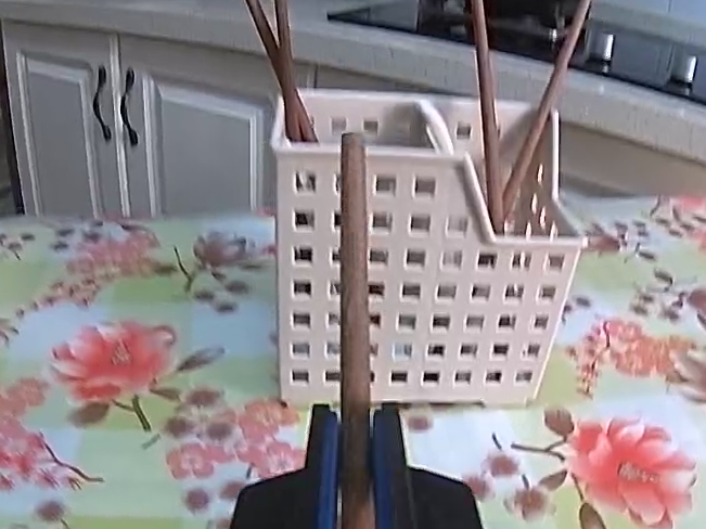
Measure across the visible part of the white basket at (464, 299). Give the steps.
Actual size ≈ 14.2 cm
Opposite edges: (276, 246), (580, 249)
Size in the image = √((580 - 276)² + (249 - 246)²) = 304 px
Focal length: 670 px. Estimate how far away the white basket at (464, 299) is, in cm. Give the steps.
Depth = focal length × actual size / size in the image = 670 × 14.2 / 304 = 31.3 cm
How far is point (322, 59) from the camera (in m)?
0.78
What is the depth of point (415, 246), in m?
0.30
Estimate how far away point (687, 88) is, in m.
0.67
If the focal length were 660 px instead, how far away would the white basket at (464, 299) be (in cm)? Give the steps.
Depth = focal length × actual size / size in the image = 660 × 14.2 / 304 = 30.8 cm
